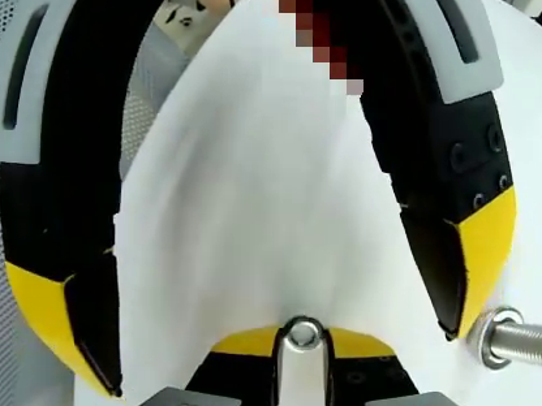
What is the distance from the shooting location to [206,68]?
0.172 metres

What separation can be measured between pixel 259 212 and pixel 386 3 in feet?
0.373

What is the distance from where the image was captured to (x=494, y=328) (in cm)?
9.3

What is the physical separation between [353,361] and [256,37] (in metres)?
0.205

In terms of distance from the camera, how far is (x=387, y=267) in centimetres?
12.6

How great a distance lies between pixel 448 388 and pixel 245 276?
0.425 feet

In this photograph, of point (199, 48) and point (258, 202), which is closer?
point (258, 202)

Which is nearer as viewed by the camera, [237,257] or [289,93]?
[237,257]

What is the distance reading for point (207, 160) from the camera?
15.1 centimetres

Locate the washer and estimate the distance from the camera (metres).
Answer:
[304,333], 0.119 metres

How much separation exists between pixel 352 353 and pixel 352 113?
12.7cm

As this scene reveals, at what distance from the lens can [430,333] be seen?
0.113 m

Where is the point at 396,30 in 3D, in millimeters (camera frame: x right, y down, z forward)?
(21, -31, 38)

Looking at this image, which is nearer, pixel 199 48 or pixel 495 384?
pixel 495 384

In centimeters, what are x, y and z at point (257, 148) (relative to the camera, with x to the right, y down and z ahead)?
(-0.8, -3.0, 15.0)

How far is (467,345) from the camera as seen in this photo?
106 millimetres

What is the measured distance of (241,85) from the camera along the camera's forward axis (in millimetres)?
164

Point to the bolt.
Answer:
(524, 345)

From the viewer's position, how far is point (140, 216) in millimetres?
146
